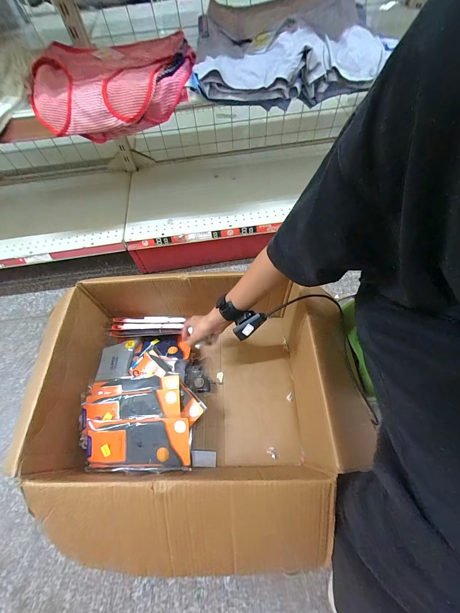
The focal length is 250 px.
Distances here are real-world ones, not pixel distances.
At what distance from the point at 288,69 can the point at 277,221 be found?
0.35m

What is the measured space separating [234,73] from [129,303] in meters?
0.57

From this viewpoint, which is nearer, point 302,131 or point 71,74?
point 71,74

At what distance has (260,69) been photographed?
1.618ft

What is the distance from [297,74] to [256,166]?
0.44 metres

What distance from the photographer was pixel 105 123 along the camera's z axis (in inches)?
20.13

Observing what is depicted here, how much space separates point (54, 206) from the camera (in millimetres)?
974

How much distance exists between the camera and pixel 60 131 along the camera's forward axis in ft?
1.71

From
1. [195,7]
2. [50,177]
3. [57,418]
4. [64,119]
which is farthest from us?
[50,177]

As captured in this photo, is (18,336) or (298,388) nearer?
(298,388)

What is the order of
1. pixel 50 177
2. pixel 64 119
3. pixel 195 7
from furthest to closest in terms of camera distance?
pixel 50 177 > pixel 195 7 > pixel 64 119

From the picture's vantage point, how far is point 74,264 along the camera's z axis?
0.92 meters

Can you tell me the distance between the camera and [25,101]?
1.713 feet

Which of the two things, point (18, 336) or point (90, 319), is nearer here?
point (90, 319)

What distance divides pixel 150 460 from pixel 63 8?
0.99 metres

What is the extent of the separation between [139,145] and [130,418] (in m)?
0.85

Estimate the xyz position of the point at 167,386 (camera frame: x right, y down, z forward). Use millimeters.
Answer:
(-151, 192, 605)

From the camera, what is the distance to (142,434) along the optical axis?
0.56m

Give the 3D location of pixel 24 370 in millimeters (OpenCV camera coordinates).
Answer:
(-626, 196, 768)

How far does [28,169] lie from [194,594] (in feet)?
4.27

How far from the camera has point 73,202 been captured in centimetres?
97.7

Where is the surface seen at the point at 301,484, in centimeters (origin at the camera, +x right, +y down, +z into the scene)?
(11.6, 28.8, 40.9)

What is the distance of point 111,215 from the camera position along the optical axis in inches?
41.30
